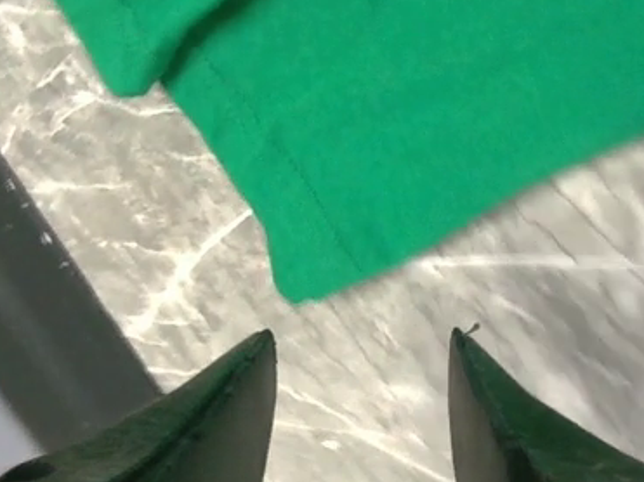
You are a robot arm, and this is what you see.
What distance along the pointing axis separates the jaws from the green cloth near <394, 39>?
Approx. 81 mm
What lateral offset do the fingertips have to make up to be aligned with the green cloth near <394, 39>?
Right by 8 mm
